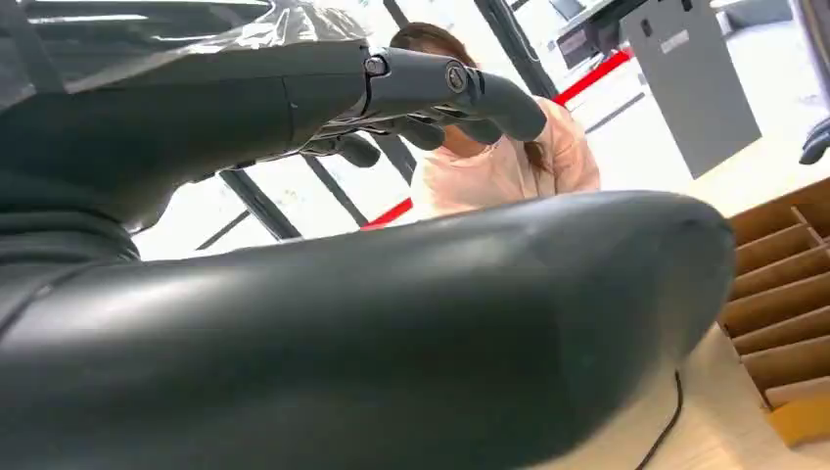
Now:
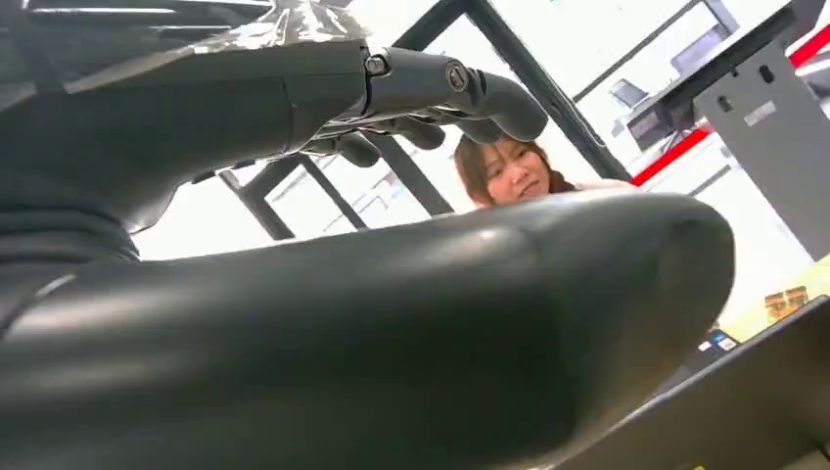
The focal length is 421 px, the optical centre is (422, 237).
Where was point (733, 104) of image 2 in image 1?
[654, 29]
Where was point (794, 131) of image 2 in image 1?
[699, 62]
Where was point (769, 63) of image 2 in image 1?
out of view
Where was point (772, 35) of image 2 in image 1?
out of view
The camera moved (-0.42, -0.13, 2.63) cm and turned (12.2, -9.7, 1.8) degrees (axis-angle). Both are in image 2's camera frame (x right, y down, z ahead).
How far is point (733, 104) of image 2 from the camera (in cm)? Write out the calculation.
In image 1: (654, 29)
Lens distortion: small
With the camera's turn undone = (654, 29) rotated by (-12.2, 9.7, -1.8) degrees = (726, 107)
Shift in x = 726 - 733 = -7 px, too small to triangulate
Depth by eye ~ 108.4 cm
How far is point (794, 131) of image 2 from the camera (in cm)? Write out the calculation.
In image 1: (699, 62)
Lens distortion: small
With the camera's turn undone = (699, 62) rotated by (-12.2, 9.7, -1.8) degrees = (785, 134)
Shift in x = 785 - 794 = -9 px, too small to triangulate
Depth by eye ~ 106.2 cm
